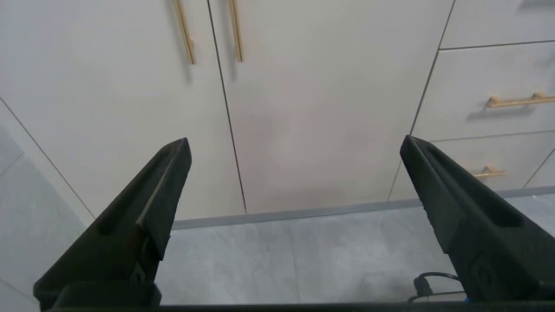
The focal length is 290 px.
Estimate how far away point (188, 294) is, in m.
0.72
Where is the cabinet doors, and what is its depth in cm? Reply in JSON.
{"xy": [313, 95], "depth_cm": 55.2}
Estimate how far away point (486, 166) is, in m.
0.75
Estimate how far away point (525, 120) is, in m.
0.65
